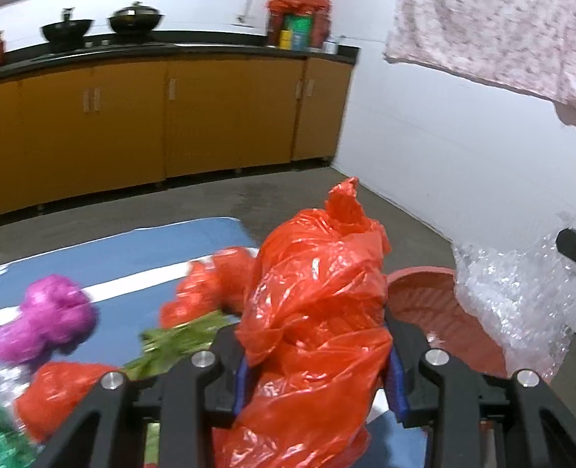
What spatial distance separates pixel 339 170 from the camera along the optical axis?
2085mm

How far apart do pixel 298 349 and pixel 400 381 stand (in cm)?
2.9

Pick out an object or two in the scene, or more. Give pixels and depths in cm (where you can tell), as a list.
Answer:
- crumpled red plastic bag [318,324]: 8.5 cm
- wrap [511,299]
- green leafy scrap [180,339]: 25.1 cm
- magenta wad [48,319]
- basin [430,309]: 46.2 cm
- blue striped table [129,248]: 40.5 cm

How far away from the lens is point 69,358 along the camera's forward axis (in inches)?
9.53

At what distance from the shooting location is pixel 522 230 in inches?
42.99

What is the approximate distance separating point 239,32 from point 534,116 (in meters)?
1.804

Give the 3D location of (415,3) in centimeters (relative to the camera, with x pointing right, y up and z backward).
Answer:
(64.0, 122.4, -121.2)

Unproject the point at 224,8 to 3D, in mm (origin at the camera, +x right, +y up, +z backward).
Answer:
(-454, 1435, -1602)

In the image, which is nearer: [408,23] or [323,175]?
[408,23]

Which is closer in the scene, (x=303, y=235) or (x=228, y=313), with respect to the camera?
(x=303, y=235)

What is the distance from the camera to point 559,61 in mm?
725

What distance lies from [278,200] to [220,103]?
595 mm

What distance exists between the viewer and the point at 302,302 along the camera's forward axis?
8.5 centimetres

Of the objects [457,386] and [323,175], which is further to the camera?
[323,175]

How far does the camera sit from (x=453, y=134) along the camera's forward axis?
1.295m

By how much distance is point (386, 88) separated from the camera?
1576 millimetres

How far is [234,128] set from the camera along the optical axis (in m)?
1.598

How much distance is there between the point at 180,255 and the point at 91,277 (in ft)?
0.423
